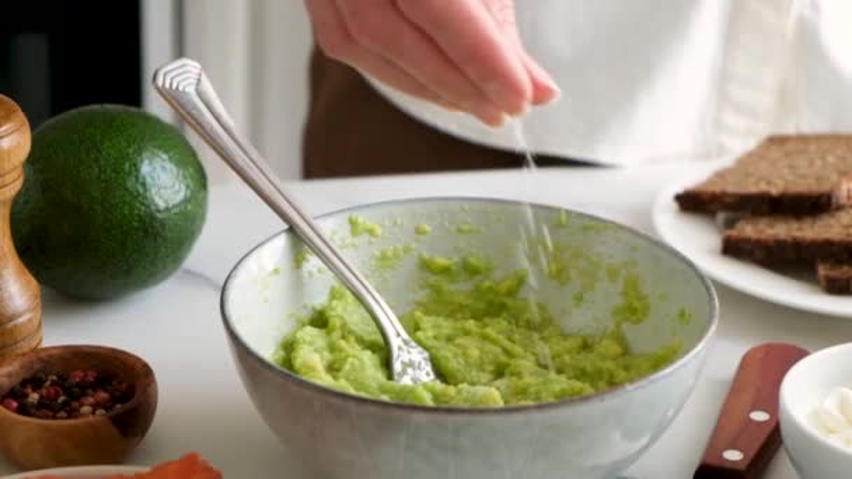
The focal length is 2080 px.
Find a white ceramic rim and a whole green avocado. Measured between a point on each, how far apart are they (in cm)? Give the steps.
White ceramic rim: pixel (479, 411), depth ≈ 62.9 cm
Whole green avocado: pixel (108, 202), depth ≈ 78.0 cm
Offset across the image ≈ 15.1 cm
Depth offset = 78.0 - 62.9 = 15.1 cm
Total distance = sqrt(offset across the image^2 + depth offset^2) = sqrt(15.1^2 + 15.1^2) = 21.4 cm
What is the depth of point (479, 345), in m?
0.75
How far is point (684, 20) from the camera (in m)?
1.05
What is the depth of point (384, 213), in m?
0.79
